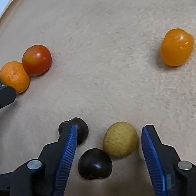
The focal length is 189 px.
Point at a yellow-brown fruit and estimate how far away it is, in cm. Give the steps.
Pixel: (121, 139)
Edges: (107, 153), (134, 127)
Apparent span = sqrt((134 - 107)^2 + (153 - 127)^2) = 37 px
True span ≈ 2.6 cm
Depth = focal length * true span / apparent span = 189 * 2.6 / 37 = 13.3 cm
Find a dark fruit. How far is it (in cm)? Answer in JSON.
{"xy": [94, 163], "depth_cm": 12.4}
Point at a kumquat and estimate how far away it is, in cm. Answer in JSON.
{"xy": [177, 51], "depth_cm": 11.8}
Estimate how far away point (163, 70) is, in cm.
13.4
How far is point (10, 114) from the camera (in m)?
0.193
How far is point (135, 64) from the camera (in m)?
0.145
